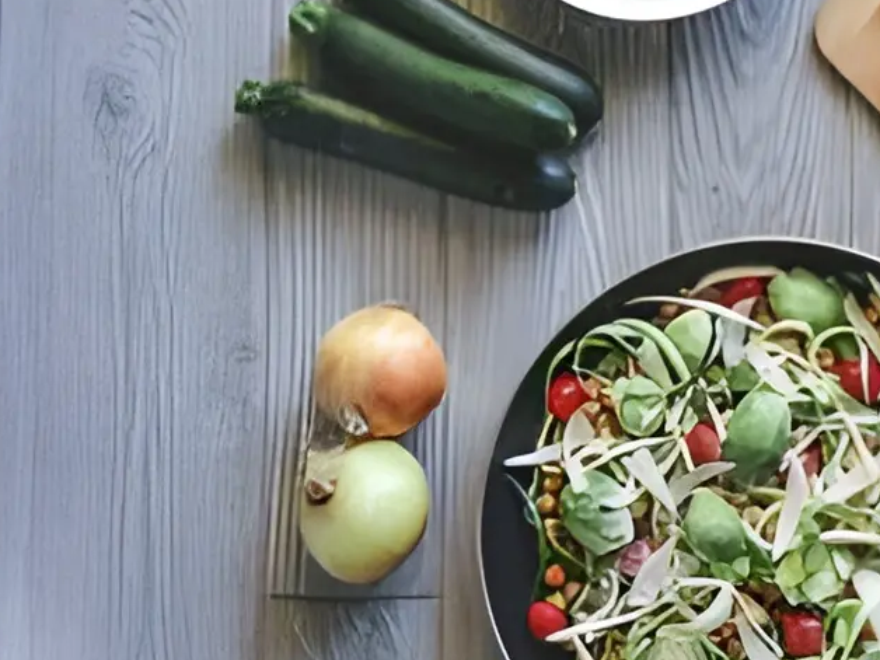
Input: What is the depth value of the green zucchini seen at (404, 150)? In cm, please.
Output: ~117.1cm
